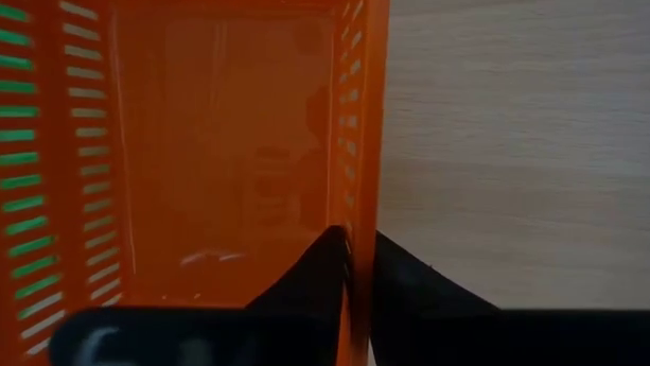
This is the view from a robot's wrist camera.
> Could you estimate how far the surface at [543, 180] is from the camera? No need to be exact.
approximately 5 inches
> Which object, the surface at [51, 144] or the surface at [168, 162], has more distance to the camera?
the surface at [168, 162]
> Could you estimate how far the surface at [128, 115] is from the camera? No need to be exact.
approximately 5 inches
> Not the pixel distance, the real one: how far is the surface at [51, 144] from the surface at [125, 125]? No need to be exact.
approximately 1 inch
